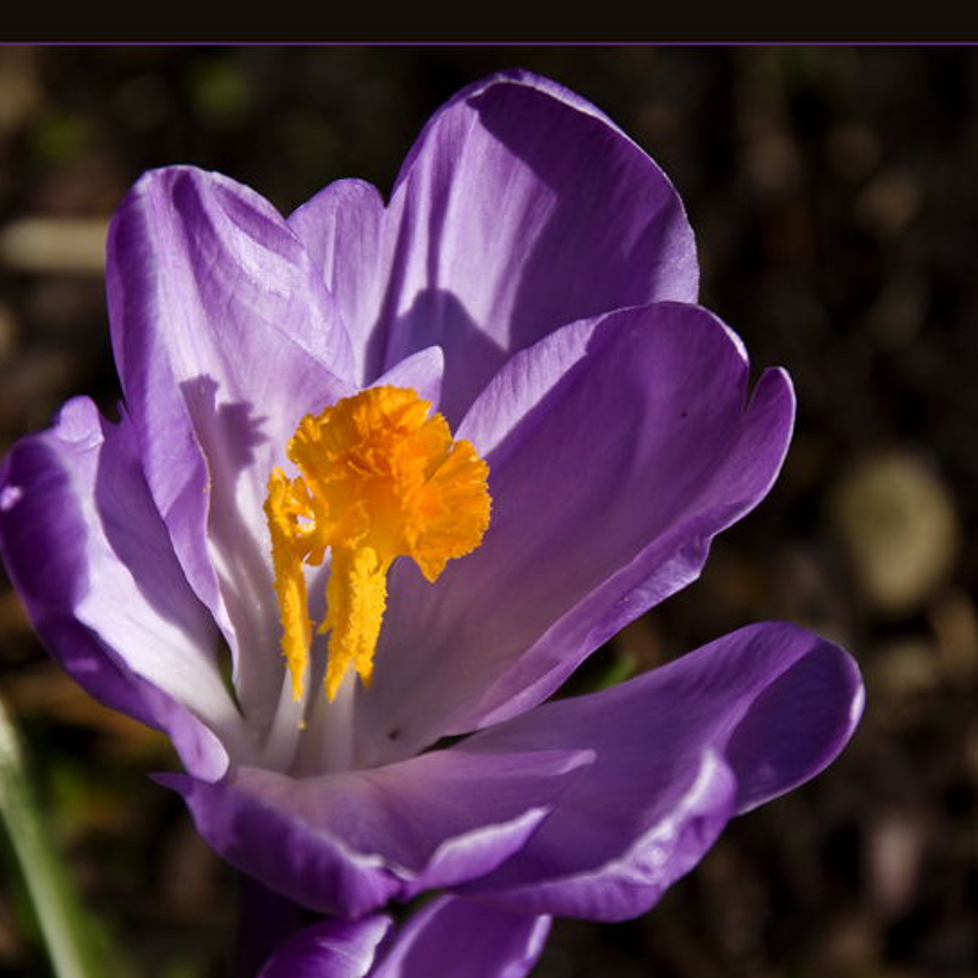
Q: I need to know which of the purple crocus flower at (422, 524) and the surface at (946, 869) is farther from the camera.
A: The more distant is the surface at (946, 869).
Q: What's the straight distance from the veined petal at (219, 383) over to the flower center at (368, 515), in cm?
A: About 1.6 cm, straight-line.
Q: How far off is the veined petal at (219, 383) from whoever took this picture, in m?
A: Looks like 0.152 m.
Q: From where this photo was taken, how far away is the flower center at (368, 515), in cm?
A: I'd say 14.8 cm.
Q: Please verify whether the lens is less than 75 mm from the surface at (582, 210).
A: no
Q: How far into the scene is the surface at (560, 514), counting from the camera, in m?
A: Looks like 0.156 m.
